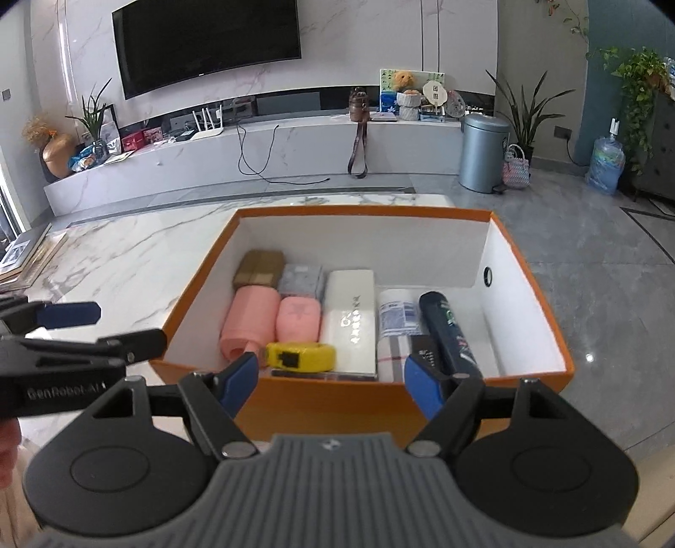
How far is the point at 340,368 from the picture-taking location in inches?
10.97

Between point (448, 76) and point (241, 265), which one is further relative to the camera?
point (448, 76)

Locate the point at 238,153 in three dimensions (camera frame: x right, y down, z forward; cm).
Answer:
(-53.2, -75.4, 164.8)

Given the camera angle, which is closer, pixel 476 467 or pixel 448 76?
pixel 476 467

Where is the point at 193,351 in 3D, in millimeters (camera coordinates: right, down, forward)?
(-117, 56, 245)

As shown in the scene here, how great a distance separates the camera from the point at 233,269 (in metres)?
0.334

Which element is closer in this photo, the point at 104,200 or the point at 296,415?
the point at 296,415

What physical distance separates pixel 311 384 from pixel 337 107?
1.940 m

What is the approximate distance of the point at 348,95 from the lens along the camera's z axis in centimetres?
167.9

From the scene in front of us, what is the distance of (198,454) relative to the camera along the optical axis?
52mm

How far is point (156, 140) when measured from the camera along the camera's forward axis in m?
1.789

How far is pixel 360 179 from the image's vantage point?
166.6 cm

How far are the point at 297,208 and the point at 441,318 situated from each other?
0.630 feet

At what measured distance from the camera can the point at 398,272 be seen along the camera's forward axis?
1.249ft

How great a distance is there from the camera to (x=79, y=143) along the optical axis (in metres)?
1.717

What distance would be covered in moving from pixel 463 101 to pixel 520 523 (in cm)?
205.8

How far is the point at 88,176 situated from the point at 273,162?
144.2 centimetres

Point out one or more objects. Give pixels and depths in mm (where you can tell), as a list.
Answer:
- bin (483, 153): 1374 mm
- water jug (606, 165)
- teddy bear (402, 80): 1483 mm
- big TV (207, 40): 1311 mm
- long low console (252, 155): 1658 mm
